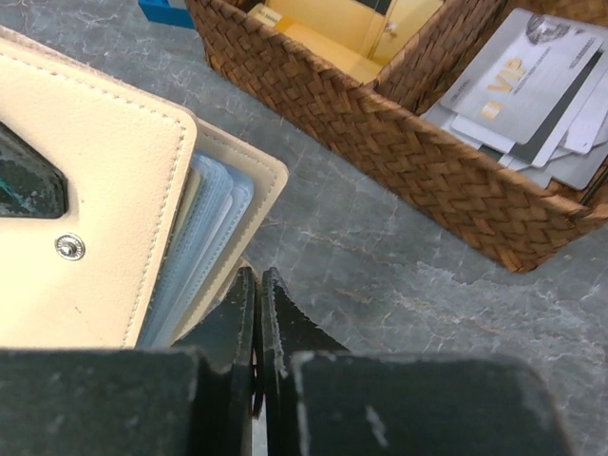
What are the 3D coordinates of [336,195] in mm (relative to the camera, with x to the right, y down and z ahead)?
(19, -20, 256)

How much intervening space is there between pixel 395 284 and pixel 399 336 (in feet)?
0.093

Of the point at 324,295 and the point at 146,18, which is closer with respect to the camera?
the point at 324,295

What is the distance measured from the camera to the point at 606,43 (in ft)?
0.836

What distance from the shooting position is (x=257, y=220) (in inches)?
5.02

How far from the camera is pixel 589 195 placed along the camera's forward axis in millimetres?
234

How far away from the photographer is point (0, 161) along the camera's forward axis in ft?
0.314

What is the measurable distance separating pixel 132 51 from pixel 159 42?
2.3 cm

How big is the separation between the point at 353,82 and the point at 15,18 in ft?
1.123

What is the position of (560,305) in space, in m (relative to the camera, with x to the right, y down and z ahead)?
(0.131, 0.040, 0.224)

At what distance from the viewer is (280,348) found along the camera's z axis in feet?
0.256

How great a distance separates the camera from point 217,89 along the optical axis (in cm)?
29.2

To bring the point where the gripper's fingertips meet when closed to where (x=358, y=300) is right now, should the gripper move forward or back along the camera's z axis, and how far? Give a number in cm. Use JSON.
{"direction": "forward", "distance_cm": 8.6}

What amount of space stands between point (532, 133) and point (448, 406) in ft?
0.809

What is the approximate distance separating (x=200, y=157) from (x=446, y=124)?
0.604ft

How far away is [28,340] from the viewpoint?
4.96 inches

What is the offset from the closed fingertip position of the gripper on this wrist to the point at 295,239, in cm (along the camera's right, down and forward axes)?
(1.1, -1.0, 10.1)

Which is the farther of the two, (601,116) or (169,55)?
(169,55)

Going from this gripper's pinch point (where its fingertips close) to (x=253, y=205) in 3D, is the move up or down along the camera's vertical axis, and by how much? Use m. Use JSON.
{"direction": "up", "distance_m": 0.024}

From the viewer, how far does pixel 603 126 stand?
24.1 cm

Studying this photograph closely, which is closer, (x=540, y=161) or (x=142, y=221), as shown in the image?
(x=142, y=221)

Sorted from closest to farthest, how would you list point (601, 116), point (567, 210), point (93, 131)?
1. point (93, 131)
2. point (567, 210)
3. point (601, 116)

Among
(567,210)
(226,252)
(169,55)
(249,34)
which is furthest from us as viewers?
(169,55)

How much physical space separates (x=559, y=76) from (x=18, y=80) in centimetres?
27.2

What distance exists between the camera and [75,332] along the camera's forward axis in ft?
0.410

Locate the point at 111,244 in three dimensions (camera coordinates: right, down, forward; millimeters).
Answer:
(-55, 5, 112)

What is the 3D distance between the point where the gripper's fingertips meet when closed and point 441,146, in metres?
0.095
